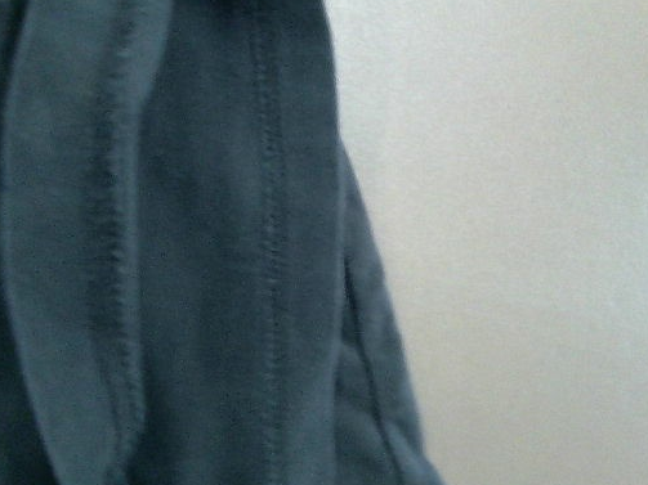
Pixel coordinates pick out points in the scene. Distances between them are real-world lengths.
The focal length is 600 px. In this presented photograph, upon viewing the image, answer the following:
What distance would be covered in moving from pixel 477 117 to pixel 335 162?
71 mm

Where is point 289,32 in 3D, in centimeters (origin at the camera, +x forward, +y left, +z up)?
(16.6, 1.0, 5.8)

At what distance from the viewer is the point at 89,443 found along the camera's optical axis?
0.462 ft

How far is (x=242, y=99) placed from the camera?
165mm

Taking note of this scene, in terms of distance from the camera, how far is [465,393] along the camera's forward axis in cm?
19.8

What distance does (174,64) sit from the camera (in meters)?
0.16

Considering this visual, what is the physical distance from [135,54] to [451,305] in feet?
0.41

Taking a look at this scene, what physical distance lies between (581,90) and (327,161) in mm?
128

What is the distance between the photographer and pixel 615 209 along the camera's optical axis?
0.24 m

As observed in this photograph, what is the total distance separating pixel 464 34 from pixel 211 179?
114 millimetres

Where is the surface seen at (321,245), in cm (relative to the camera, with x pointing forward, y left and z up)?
(16.5, 0.1, -0.1)

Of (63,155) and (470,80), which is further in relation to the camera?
(470,80)

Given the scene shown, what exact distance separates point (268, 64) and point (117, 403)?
9.8cm

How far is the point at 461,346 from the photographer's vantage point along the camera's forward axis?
0.657 ft

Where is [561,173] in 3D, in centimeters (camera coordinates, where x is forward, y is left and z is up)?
(22.9, -8.9, 2.6)

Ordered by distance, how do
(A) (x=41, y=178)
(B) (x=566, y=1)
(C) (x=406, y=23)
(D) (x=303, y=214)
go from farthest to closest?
(B) (x=566, y=1), (C) (x=406, y=23), (D) (x=303, y=214), (A) (x=41, y=178)

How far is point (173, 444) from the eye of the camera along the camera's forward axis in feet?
0.49

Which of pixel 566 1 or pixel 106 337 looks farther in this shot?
pixel 566 1

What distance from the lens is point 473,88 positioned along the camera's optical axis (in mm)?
216

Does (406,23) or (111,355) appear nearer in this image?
(111,355)

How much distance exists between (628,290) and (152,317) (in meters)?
0.18

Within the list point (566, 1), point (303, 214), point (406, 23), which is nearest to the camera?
point (303, 214)

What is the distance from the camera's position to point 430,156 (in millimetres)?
204
